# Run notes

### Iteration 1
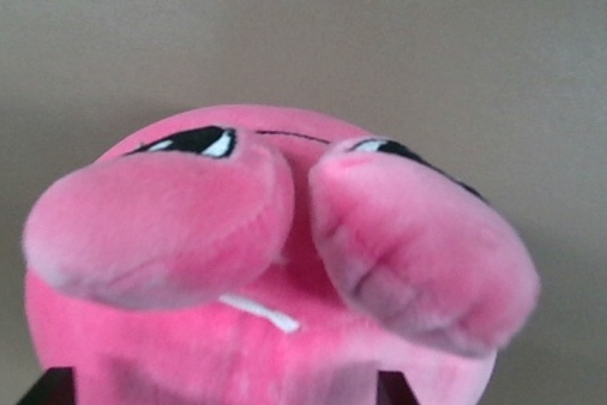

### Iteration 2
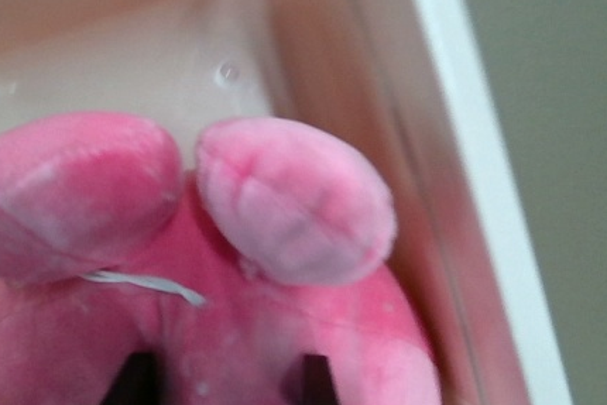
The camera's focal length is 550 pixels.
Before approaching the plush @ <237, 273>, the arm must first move 0 cm right and 3 cm up.
